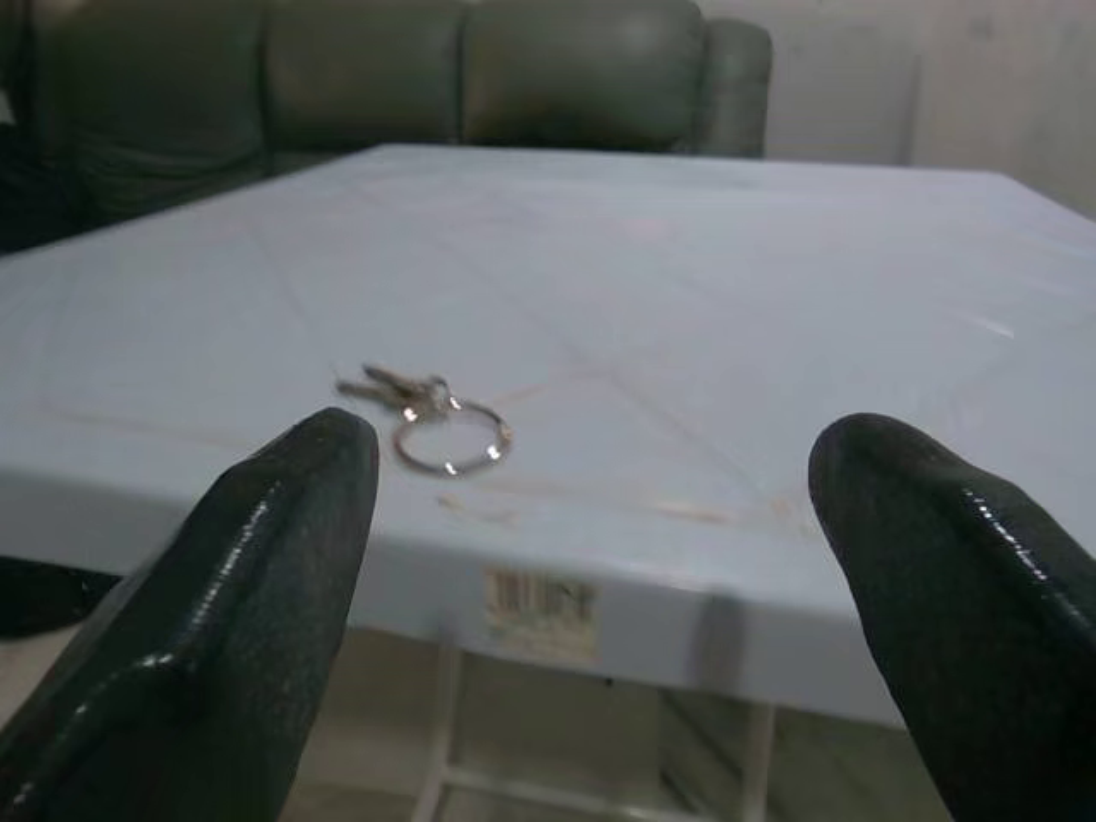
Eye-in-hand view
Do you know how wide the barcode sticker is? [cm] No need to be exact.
Probably around 3 cm.
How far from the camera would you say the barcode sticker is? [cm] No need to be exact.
It's roughly 19 cm from the lens.
